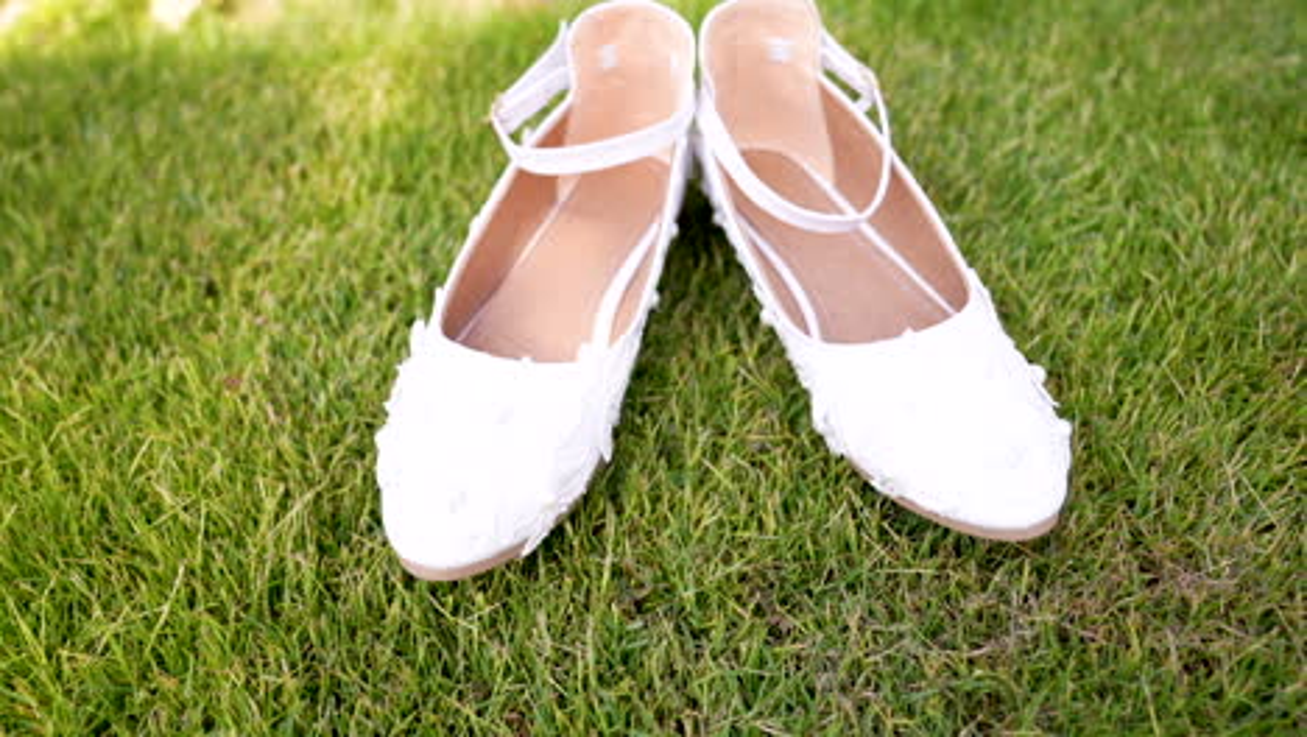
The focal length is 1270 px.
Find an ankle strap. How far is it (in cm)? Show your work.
Location: (582, 152)
Edge pixels: (495, 101), (668, 146)
Span in the image = √((668 − 495)² + (146 − 101)²) = 179 px
True span ≈ 7.3 cm
Depth = focal length × true span / span in the image = 1270 × 7.3 / 179 = 51.8 cm
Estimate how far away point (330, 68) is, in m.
0.711
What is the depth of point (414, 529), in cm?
43.0
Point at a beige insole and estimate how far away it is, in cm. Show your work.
Location: (836, 263)
Edge pixels: (747, 154), (900, 333)
Span in the image = √((900 − 747)² + (333 − 154)²) = 235 px
True span ≈ 9.9 cm
Depth = focal length × true span / span in the image = 1270 × 9.9 / 235 = 53.5 cm
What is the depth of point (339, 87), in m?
0.695
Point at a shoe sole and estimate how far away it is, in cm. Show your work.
Location: (973, 529)
Edge pixels: (853, 464), (1051, 531)
Span in the image = √((1051 − 853)² + (531 − 464)²) = 209 px
True span ≈ 7.1 cm
Depth = focal length × true span / span in the image = 1270 × 7.1 / 209 = 43.1 cm
